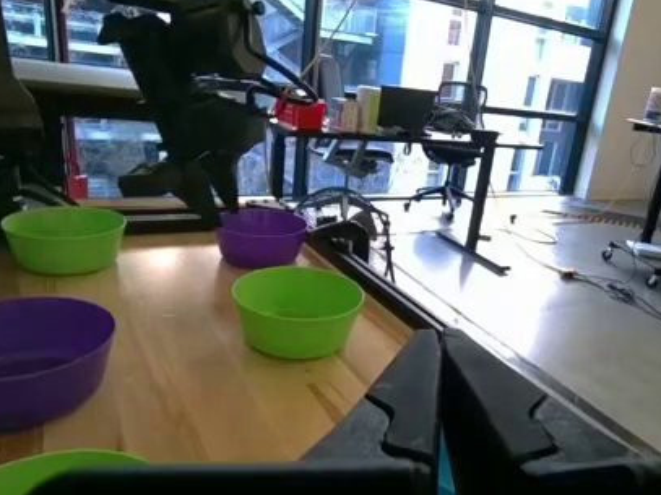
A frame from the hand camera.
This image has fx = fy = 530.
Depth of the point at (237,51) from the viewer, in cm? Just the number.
48.6
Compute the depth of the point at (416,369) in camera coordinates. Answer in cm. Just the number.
8.3
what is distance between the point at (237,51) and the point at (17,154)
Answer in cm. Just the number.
33.2
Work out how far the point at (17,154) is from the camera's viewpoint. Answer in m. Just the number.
0.653
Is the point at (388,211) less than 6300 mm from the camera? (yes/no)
yes
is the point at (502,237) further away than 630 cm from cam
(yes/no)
no
